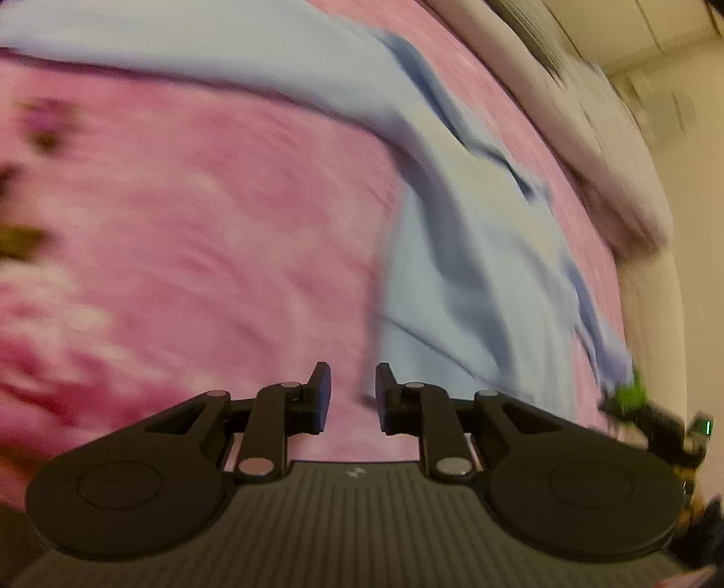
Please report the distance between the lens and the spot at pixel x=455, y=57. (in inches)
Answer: 19.0 inches
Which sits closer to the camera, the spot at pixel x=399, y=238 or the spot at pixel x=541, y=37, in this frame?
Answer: The spot at pixel x=399, y=238
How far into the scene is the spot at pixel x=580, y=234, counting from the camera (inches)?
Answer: 29.5 inches
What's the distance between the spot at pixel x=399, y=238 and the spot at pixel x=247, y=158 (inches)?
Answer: 5.4 inches
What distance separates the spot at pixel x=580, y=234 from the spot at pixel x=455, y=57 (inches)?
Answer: 22.6 inches
